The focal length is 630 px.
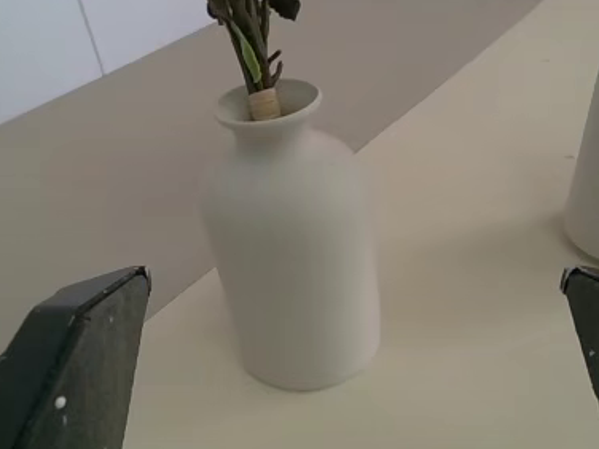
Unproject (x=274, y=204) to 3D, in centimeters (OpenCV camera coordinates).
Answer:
(-1.0, -0.8, 25.9)

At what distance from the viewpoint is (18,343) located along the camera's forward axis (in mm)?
71

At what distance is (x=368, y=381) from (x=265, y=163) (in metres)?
0.127

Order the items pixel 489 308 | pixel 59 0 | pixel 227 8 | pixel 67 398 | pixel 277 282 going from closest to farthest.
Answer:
pixel 67 398
pixel 227 8
pixel 277 282
pixel 489 308
pixel 59 0

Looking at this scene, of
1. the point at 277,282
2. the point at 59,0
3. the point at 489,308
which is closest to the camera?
the point at 277,282

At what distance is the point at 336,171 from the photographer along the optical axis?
10.58 inches

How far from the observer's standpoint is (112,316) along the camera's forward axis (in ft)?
0.281

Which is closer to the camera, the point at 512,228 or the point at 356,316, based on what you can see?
the point at 356,316

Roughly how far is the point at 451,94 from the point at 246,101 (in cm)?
35.1

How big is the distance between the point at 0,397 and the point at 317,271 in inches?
8.55

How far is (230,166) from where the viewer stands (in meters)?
0.268

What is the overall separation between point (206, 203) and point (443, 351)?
5.66 inches

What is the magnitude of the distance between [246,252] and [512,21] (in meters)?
0.583

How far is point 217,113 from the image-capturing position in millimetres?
261

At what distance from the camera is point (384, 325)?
34.2 cm

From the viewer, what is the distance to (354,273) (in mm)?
290

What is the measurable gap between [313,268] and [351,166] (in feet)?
0.157

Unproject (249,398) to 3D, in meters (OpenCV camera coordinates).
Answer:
(-0.025, 0.089, 0.314)

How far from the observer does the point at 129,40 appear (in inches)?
31.23

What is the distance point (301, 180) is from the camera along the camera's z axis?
0.260 meters

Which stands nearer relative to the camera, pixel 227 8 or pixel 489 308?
pixel 227 8

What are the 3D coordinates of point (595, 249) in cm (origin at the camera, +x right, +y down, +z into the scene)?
(16.5, 1.4, 34.8)

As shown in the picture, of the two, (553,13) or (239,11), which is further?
(553,13)
